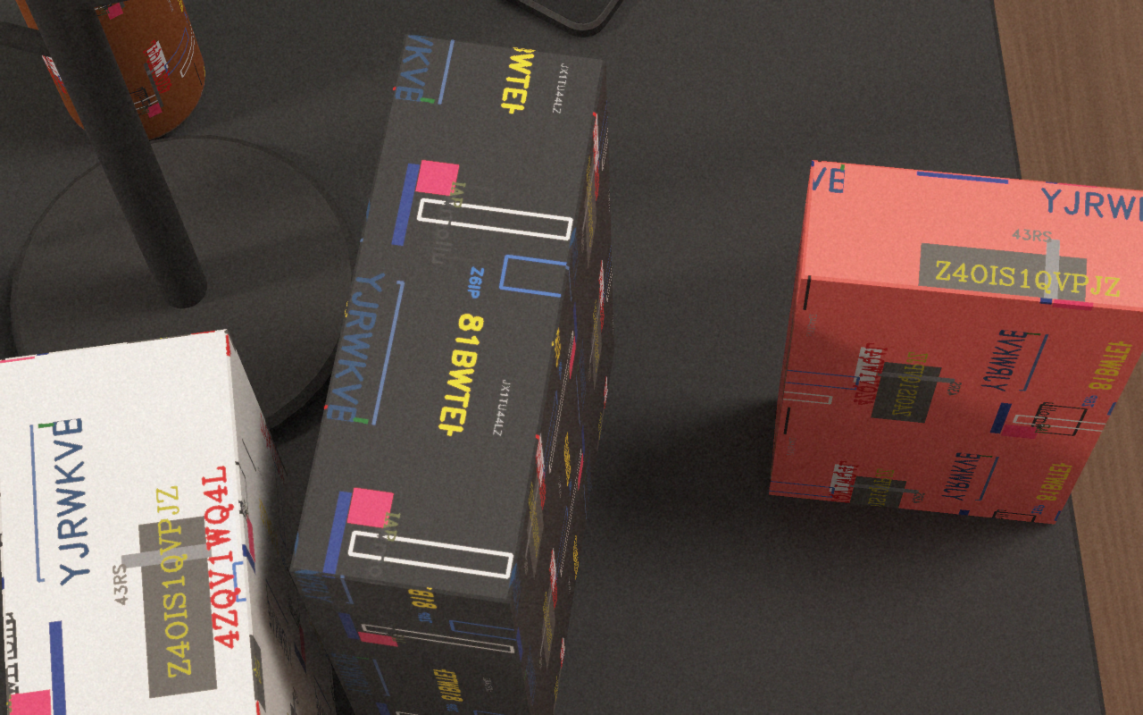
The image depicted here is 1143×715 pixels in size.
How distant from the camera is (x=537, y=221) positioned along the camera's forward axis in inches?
24.10

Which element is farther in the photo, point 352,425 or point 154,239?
point 154,239

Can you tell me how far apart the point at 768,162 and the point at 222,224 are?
19.7 centimetres

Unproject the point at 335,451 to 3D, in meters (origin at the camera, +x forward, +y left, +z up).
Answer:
(0.589, 0.060, -0.024)

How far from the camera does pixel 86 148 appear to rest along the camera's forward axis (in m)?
0.856

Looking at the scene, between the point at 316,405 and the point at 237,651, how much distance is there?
0.793ft

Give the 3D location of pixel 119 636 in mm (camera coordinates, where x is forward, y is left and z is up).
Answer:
(581, 113, -69)

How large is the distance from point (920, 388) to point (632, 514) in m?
0.138

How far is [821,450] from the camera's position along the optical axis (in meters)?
0.751

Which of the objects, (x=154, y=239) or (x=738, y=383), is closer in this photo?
(x=154, y=239)

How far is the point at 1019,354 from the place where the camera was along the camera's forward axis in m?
0.662

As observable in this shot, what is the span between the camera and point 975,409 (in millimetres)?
704

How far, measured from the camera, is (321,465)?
23.13 inches

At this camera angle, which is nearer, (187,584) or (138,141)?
(187,584)

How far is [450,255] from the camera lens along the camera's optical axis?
609 mm

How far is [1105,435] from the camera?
5.456 feet

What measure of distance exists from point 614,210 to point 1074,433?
203 millimetres
